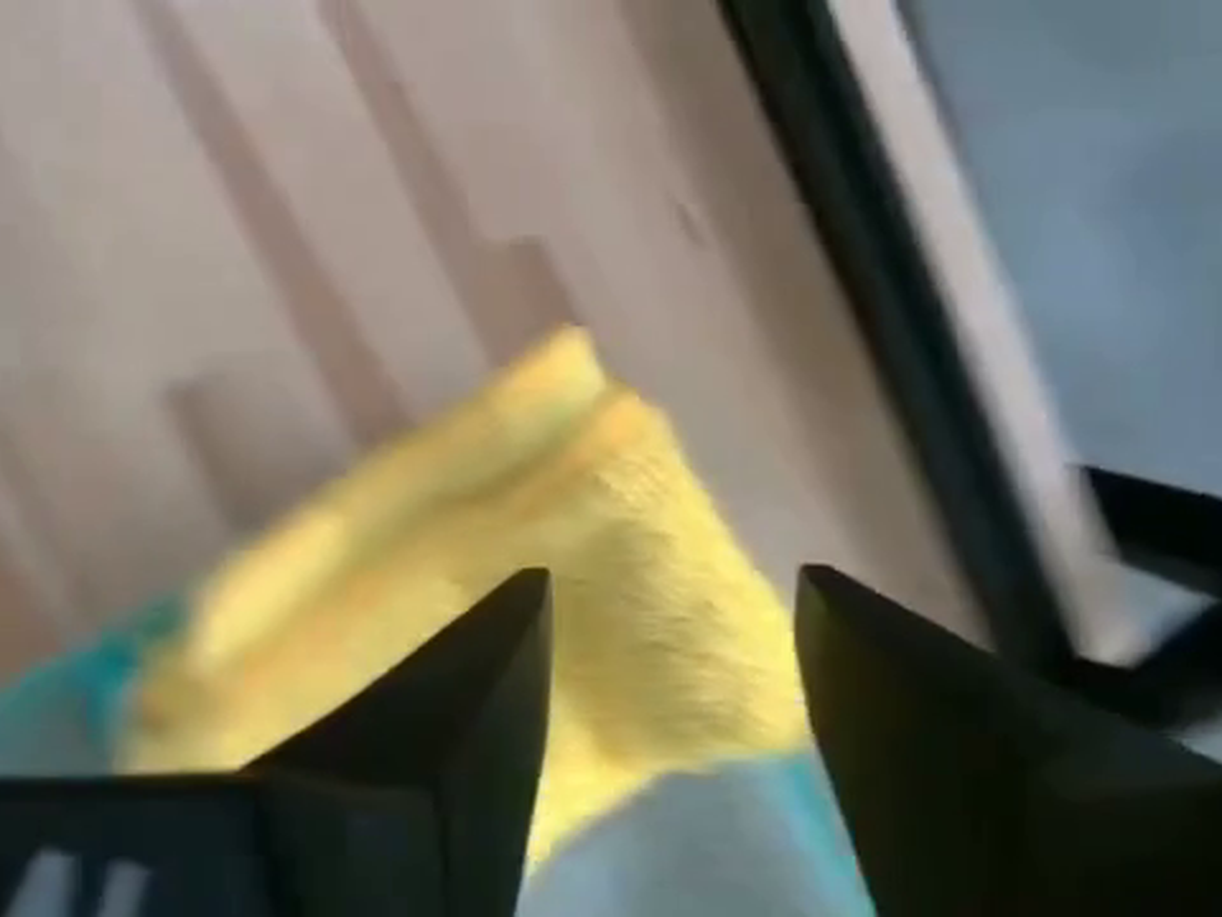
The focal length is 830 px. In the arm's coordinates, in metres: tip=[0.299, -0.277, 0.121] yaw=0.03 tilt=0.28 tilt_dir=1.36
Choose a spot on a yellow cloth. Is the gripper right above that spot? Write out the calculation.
Yellow cloth: pixel (543, 480)
Where the gripper would land: (628, 521)
Gap right in the image ≈ -0.018 m
Gap up in the image ≈ 0.009 m
Image right, in the arm's axes = (cos(yaw), sin(yaw)) = (cos(0.03), sin(0.03)) = (1.000, 0.030)
Image up, in the arm's axes = (-sin(yaw), cos(yaw)) = (-0.030, 1.000)
Move = gap right × image right + gap up × image up = -0.018 × (1.000, 0.030) + 0.009 × (-0.030, 1.000) = (-0.018, 0.008) m
Goal = tip + move = (0.299, -0.277) + (-0.018, 0.008) = (0.281, -0.269) m
Distance to move = √((-0.018)² + 0.008²) = 0.01970 m
Lined up (within 0.02 m)? 0.01970 < 0.02, so yes
